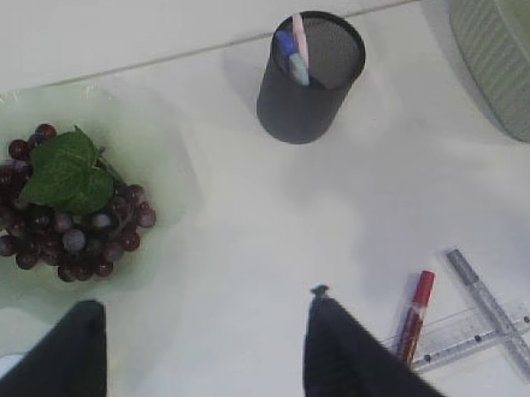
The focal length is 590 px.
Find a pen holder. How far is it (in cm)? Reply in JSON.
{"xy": [295, 112], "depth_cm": 53.5}
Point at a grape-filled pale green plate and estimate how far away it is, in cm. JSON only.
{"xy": [127, 120], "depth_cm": 54.9}
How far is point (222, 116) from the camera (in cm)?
60.1
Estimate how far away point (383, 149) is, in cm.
59.4
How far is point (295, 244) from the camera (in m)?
0.553
